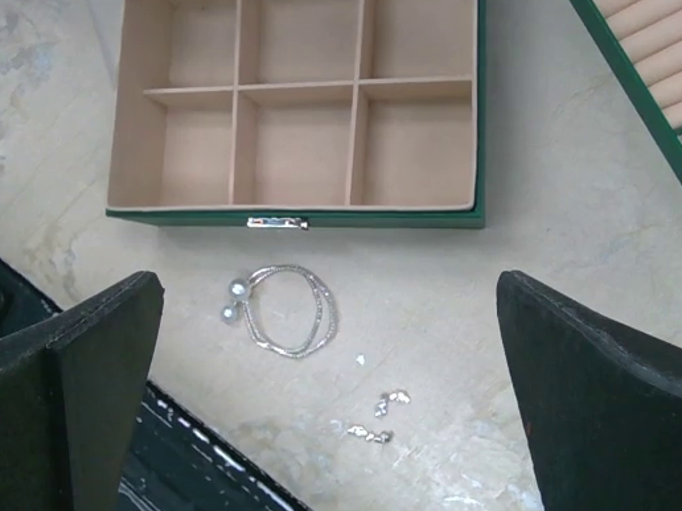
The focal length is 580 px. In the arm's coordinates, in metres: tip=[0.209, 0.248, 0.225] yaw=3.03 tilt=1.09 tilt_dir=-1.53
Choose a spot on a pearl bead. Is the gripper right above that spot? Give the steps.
Pearl bead: pixel (238, 287)
Going straight down, the gripper lands at: (429, 304)
Offset right in the picture ~ -0.124 m
Offset up in the picture ~ 0.013 m
Picture right, in the arm's axes = (cos(yaw), sin(yaw)) = (cos(3.03), sin(3.03)) = (-0.994, 0.111)
Picture up, in the arm's axes = (-sin(yaw), cos(yaw)) = (-0.111, -0.994)
Move = offset right * picture right + offset up * picture up = -0.124 * (-0.994, 0.111) + 0.013 * (-0.111, -0.994) = (0.122, -0.027) m
Goal = tip + move = (0.209, 0.248) + (0.122, -0.027) = (0.331, 0.221) m
Distance to move = sqrt(0.122**2 + (-0.027)**2) = 0.125 m
Lined up (within 0.02 m)? 0.125 >= 0.02, so no
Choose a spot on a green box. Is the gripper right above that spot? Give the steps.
Green box: pixel (670, 137)
Going straight down, the gripper lands at: (429, 304)
Offset right in the picture ~ 0.138 m
Offset up in the picture ~ 0.089 m
Picture right, in the arm's axes = (cos(yaw), sin(yaw)) = (cos(3.03), sin(3.03)) = (-0.994, 0.111)
Picture up, in the arm's axes = (-sin(yaw), cos(yaw)) = (-0.111, -0.994)
Move = offset right * picture right + offset up * picture up = 0.138 * (-0.994, 0.111) + 0.089 * (-0.111, -0.994) = (-0.147, -0.073) m
Goal = tip + move = (0.209, 0.248) + (-0.147, -0.073) = (0.062, 0.175) m
Distance to move = sqrt((-0.147)**2 + (-0.073)**2) = 0.164 m
Lined up (within 0.02 m)? 0.164 >= 0.02, so no
